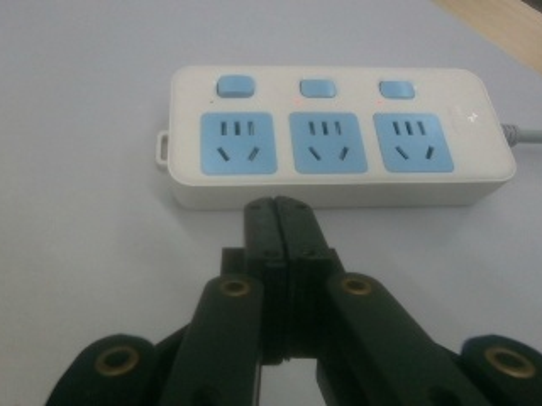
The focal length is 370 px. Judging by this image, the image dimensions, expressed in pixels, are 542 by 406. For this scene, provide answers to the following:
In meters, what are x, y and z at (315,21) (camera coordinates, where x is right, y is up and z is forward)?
(0.031, 0.126, 0.256)

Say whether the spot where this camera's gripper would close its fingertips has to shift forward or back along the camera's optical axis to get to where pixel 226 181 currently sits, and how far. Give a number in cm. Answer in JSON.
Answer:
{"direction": "forward", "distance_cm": 5.1}

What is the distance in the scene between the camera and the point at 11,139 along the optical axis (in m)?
0.188

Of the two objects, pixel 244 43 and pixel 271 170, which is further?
pixel 244 43

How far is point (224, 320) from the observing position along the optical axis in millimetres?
62

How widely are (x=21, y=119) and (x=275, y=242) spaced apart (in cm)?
18.6

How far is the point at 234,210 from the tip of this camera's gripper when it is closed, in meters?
0.079

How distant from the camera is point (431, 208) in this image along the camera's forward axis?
20.6cm

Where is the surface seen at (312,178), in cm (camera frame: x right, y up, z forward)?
(1.8, 1.1, 16.9)

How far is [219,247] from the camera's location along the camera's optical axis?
7.09 inches

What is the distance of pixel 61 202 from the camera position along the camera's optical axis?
17.8 cm

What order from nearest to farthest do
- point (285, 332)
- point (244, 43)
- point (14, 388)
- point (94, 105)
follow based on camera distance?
1. point (285, 332)
2. point (14, 388)
3. point (94, 105)
4. point (244, 43)

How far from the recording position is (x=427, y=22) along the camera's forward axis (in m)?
0.270

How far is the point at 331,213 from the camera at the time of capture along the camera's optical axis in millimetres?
196

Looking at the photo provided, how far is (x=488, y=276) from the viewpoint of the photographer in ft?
0.638

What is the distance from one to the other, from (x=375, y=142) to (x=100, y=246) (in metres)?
0.142

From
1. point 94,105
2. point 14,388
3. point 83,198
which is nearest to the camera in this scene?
point 14,388

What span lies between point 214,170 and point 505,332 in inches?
6.22

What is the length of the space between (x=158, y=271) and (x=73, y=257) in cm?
4.1

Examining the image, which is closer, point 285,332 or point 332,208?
point 285,332

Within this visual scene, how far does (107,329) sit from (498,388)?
15.1 cm

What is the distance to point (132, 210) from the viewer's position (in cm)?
18.2

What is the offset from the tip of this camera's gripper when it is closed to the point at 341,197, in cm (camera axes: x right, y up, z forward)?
(3.4, 0.9, 7.0)

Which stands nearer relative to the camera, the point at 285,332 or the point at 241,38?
the point at 285,332

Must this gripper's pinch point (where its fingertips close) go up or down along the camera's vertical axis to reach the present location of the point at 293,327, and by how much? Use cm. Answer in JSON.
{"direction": "down", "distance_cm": 2.1}

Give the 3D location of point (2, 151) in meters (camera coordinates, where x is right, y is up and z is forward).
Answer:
(-0.144, 0.028, 0.185)

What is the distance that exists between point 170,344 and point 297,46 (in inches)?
8.81
